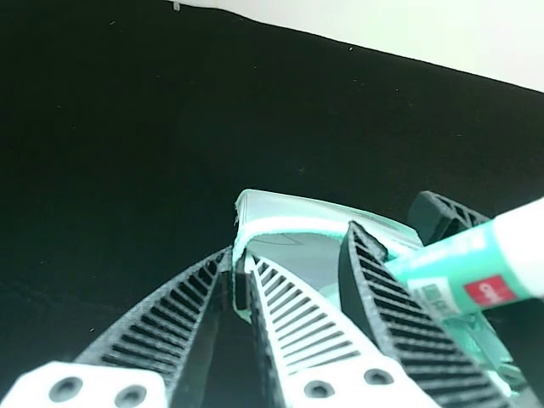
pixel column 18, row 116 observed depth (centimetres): 30
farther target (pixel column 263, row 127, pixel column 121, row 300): pixel column 263, row 127
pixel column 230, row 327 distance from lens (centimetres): 28
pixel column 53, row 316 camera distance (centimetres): 27
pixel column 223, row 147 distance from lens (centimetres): 31
